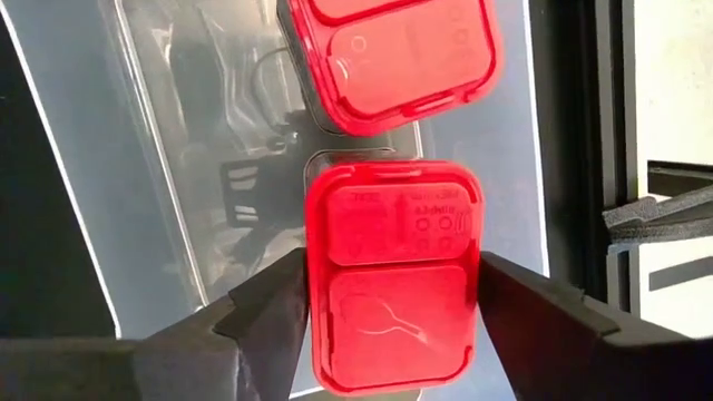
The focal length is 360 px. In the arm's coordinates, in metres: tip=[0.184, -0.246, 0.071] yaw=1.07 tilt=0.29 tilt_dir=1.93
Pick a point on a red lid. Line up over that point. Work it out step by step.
Red lid: at (394, 211)
Where the gripper would land: (397, 265)
Offset right in the picture ≈ -0.007 m
Offset up in the picture ≈ 0.020 m
Picture right, in the arm's axes = (cos(yaw), sin(yaw)) = (cos(1.07), sin(1.07)) = (0.480, 0.877)
Picture up, in the arm's axes = (-sin(yaw), cos(yaw)) = (-0.877, 0.480)
Move = offset right * picture right + offset up * picture up = -0.007 * (0.480, 0.877) + 0.020 * (-0.877, 0.480) = (-0.021, 0.003) m
New position = tip + move = (0.184, -0.246) + (-0.021, 0.003) = (0.163, -0.243) m
Distance to move = sqrt((-0.021)^2 + 0.003^2) = 0.021 m
Lined up already (within 0.02 m)? 0.021 >= 0.02, so no
